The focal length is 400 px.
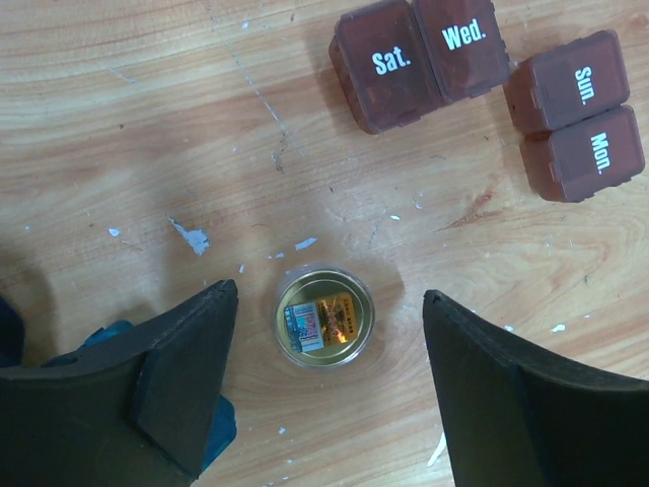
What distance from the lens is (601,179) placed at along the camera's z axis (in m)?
0.15

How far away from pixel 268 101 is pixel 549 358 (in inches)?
4.85

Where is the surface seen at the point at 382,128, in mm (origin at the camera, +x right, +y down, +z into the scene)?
(18, -41, 136)

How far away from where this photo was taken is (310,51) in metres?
0.15

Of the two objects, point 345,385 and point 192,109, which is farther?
point 345,385

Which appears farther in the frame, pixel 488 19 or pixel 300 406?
pixel 300 406

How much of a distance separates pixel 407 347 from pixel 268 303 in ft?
0.20

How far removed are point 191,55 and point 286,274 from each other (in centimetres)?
8.8

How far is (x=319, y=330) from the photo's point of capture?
0.15 meters

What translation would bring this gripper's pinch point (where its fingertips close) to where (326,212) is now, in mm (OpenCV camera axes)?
(-1, -32, 8)

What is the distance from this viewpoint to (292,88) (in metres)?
0.15

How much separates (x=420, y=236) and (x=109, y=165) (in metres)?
0.12

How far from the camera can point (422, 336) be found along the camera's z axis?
6.71 inches

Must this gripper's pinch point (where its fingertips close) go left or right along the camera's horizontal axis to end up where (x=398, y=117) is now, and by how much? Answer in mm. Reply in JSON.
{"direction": "right", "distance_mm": 24}

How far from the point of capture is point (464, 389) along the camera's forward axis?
0.10 meters

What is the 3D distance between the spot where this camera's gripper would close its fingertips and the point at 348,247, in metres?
0.02

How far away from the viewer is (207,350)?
0.12 metres

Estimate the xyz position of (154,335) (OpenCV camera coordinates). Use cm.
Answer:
(-4.2, 2.1, 9.3)

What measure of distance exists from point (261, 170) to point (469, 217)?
89 mm

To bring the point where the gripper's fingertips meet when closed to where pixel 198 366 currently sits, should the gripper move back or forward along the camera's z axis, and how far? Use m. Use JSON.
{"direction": "back", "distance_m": 0.041}

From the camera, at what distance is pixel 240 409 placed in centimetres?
15.9

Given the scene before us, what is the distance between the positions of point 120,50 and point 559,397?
6.38 inches

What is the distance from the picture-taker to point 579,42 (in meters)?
0.14

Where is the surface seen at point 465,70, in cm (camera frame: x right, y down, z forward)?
(4.7, -6.2, 13.8)

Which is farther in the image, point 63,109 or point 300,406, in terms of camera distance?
point 300,406
